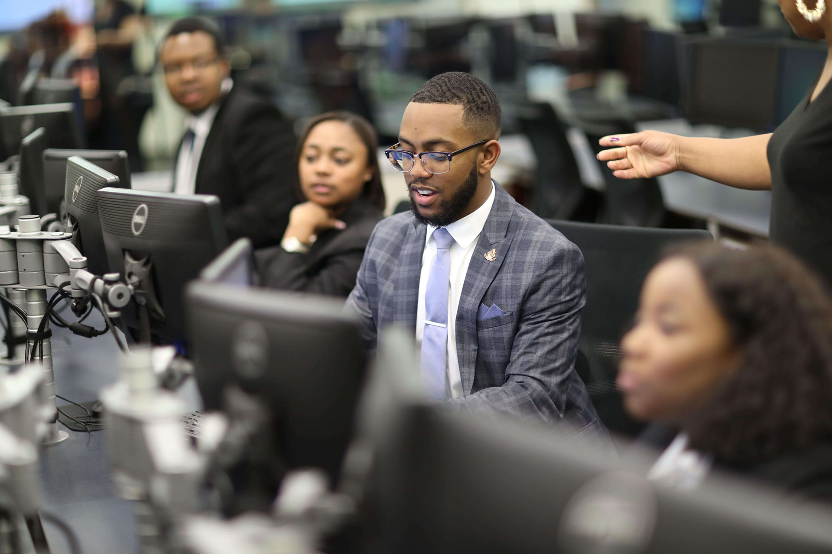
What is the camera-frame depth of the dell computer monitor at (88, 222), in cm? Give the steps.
Opposite edges: (100, 168), (89, 271)
True size across the line of sight ~ 15.7 cm
Apparent size = sqrt((100 - 89)**2 + (271 - 168)**2) = 104 px
Focal length ~ 2390 px
Distance from the camera = focal length * true size / apparent size = 2390 * 15.7 / 104 = 360.8 cm
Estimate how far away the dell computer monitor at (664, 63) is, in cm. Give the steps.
Opposite edges: (662, 31), (662, 102)
True size across the line of sight ~ 22.2 cm
Apparent size = 102 - 31 = 71 px
Distance from the camera = focal length * true size / apparent size = 2390 * 22.2 / 71 = 747.3 cm
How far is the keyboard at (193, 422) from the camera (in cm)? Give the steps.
Opposite edges: (196, 410), (196, 437)
True size across the line of sight ~ 4.2 cm
Apparent size = 437 - 410 = 27 px
Distance from the camera = focal length * true size / apparent size = 2390 * 4.2 / 27 = 371.8 cm
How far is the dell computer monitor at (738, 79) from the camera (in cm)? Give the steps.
Opposite edges: (687, 86), (776, 86)
True size across the line of sight ~ 22.2 cm
Apparent size = 776 - 687 = 89 px
Distance from the camera = focal length * true size / apparent size = 2390 * 22.2 / 89 = 596.2 cm
